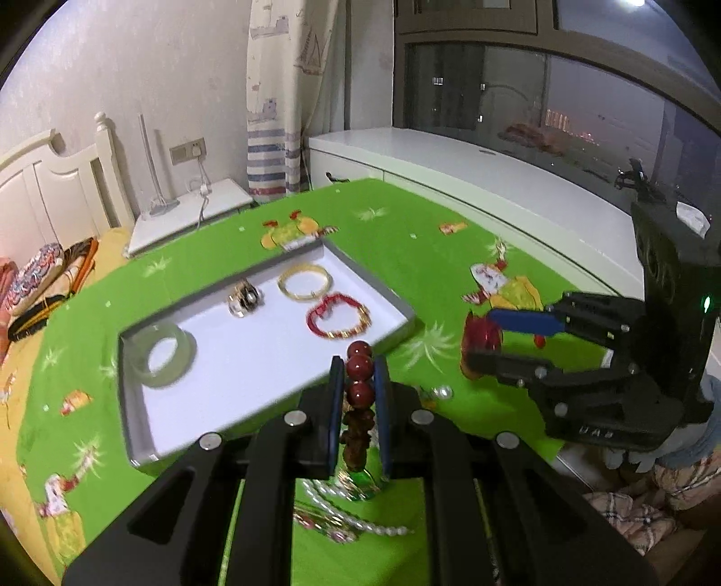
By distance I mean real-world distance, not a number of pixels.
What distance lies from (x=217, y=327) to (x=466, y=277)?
1.009ft

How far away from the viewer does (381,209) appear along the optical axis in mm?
490

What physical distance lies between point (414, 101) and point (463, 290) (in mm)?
965

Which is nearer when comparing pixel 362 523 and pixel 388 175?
pixel 362 523

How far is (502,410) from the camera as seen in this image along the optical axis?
209 millimetres

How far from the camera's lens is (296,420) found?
75 mm

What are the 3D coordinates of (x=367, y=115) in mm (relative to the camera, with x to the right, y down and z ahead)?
(29, -705, 920)

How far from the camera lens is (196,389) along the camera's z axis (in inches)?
8.71

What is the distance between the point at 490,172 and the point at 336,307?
0.455 m

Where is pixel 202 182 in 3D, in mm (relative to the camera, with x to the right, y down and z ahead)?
(-759, -551, 1107)

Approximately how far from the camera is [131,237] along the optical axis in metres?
0.816

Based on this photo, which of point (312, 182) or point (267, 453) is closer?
point (267, 453)

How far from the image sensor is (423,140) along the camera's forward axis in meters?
0.743

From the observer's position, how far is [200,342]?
261mm

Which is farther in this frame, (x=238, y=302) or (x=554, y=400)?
(x=238, y=302)

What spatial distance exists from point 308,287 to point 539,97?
0.853 metres

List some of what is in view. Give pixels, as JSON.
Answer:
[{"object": "shallow white tray", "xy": [397, 325]}]

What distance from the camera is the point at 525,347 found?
10.21 inches
